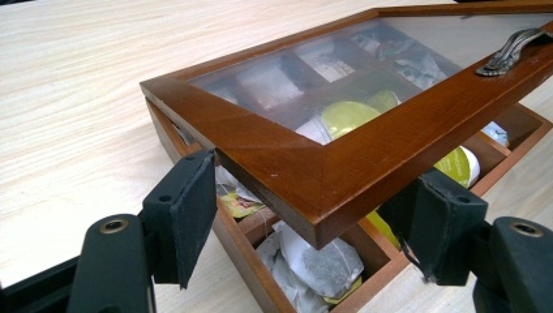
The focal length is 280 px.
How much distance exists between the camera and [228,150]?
0.097 m

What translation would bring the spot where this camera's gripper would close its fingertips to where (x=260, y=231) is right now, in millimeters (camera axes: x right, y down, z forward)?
(-19, 34, 44)

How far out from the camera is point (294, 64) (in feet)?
0.720

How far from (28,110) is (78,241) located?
155 mm

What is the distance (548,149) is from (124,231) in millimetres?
375

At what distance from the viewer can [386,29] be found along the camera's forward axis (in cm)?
25.6

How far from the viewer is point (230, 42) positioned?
354mm

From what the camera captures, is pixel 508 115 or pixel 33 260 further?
pixel 508 115

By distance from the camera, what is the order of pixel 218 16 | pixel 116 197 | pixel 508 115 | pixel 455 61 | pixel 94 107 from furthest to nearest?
pixel 218 16, pixel 94 107, pixel 508 115, pixel 116 197, pixel 455 61

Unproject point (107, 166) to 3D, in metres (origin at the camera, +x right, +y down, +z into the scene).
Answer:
(-0.137, 0.008, 0.228)

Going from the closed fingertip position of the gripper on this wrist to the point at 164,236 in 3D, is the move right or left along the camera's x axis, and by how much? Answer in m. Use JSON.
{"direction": "left", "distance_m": 0.037}

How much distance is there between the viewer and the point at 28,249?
0.185 metres

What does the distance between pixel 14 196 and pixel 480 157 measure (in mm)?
352

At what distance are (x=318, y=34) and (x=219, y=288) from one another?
0.237 m

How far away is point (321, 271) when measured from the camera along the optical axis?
158 mm

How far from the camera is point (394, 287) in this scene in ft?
0.620

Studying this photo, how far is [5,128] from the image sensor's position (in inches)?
9.60

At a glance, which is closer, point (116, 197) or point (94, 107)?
point (116, 197)

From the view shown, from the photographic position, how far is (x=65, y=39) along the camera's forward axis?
0.331m

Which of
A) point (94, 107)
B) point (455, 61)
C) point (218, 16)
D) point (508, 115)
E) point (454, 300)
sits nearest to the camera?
point (455, 61)

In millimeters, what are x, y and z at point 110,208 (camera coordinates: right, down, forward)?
(-122, 38, 206)

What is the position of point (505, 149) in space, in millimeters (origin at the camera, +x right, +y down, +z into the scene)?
(170, -5, 208)

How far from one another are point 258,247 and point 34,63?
0.323 meters

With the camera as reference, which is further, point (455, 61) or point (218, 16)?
point (218, 16)

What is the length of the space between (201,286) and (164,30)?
1.042ft

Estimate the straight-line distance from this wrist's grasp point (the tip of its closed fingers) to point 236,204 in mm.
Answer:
69

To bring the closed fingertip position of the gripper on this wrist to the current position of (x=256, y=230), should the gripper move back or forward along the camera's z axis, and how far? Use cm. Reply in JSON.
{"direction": "forward", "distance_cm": 4.2}
